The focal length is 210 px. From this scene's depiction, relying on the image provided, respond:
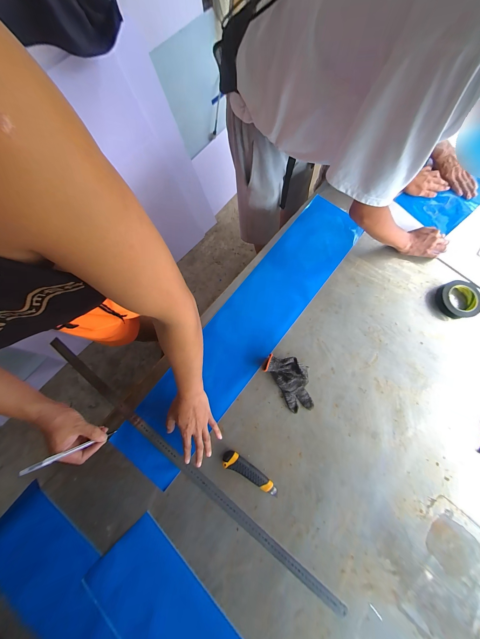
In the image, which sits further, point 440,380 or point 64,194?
point 440,380

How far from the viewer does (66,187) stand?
0.140 metres

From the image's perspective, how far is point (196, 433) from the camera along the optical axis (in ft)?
1.660

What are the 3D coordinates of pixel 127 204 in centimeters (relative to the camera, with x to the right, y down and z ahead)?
(-10.3, -10.6, 19.4)

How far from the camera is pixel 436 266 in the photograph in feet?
2.161

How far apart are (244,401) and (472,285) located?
2.489 feet

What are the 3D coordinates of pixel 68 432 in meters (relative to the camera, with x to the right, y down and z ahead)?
(-0.337, 0.221, 0.415)

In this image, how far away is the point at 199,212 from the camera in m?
1.402

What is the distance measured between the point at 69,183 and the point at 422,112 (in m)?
0.441

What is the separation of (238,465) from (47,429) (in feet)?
1.378

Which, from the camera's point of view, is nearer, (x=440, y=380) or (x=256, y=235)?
(x=440, y=380)

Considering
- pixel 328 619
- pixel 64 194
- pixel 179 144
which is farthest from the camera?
pixel 179 144

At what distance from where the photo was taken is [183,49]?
0.906 meters

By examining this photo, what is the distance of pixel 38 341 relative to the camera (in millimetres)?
1264

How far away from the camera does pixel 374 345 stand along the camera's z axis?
0.608 m

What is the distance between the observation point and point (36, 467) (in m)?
0.371

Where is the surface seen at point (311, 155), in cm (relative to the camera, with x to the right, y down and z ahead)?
(17.3, -39.9, 51.4)

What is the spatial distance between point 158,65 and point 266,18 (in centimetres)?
76.7

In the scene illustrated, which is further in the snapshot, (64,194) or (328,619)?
(328,619)

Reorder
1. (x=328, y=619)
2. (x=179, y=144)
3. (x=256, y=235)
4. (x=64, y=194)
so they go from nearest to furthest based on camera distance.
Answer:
(x=64, y=194), (x=328, y=619), (x=256, y=235), (x=179, y=144)

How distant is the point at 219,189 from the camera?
1.431 m

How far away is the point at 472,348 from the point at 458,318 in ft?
0.301

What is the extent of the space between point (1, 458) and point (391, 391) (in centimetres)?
206.1
